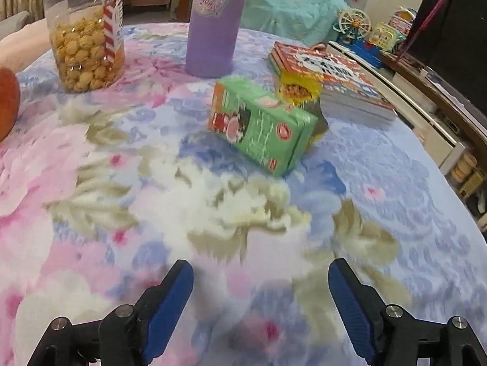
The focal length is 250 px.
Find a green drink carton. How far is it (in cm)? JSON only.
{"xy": [260, 129], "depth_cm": 17.9}
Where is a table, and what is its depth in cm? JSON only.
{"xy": [390, 184], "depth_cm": 21.9}
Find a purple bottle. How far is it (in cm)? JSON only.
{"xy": [216, 5], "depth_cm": 20.3}
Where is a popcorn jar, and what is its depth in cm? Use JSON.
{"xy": [85, 27], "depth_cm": 16.1}
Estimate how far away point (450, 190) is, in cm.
24.7
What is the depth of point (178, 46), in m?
0.335
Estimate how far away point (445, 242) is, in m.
0.182
